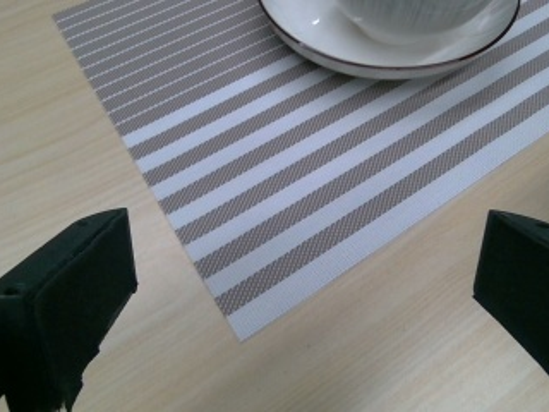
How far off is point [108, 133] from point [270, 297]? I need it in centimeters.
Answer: They're about 15.1 cm apart.
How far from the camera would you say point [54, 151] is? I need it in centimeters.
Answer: Point [54, 151] sits about 23.5 cm away.
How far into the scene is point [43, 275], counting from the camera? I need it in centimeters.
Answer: Roughly 6.2 cm from the viewpoint.
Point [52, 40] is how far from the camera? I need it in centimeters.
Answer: Depth: 28.5 cm.
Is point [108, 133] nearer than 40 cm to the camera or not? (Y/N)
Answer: Y
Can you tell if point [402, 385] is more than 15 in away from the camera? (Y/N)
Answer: N
